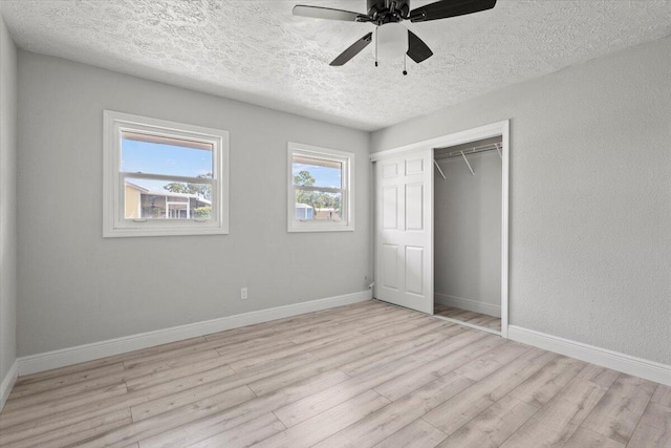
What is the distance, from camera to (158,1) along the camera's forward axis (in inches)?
82.0

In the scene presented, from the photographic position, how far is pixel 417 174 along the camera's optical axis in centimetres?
436

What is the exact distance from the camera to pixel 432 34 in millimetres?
2316

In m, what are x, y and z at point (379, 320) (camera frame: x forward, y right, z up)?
(3.98, 0.54, -1.19)

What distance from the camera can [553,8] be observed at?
6.94ft

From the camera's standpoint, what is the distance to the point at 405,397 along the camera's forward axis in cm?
225

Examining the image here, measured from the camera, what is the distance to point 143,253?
3.12m

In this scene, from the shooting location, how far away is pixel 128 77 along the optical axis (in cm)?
304

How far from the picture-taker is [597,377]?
8.32ft

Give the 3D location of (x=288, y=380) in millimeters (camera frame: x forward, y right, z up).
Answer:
(2494, -361, -1209)

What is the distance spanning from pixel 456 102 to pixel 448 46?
1.28m

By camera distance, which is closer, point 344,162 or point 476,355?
point 476,355

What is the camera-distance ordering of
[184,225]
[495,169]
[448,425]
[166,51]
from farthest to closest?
[495,169]
[184,225]
[166,51]
[448,425]

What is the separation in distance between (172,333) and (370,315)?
2308 millimetres

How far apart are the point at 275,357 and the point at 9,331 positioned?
1.99 metres

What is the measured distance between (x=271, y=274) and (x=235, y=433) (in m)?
2.20

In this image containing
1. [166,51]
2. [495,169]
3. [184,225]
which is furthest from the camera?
[495,169]

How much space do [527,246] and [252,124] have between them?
329 centimetres

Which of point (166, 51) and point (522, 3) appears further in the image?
point (166, 51)

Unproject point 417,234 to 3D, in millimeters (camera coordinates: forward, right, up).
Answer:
(4363, 1114, -142)

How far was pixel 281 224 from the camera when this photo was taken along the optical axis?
4070 millimetres

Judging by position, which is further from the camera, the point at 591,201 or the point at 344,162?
the point at 344,162

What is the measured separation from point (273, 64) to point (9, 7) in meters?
1.76
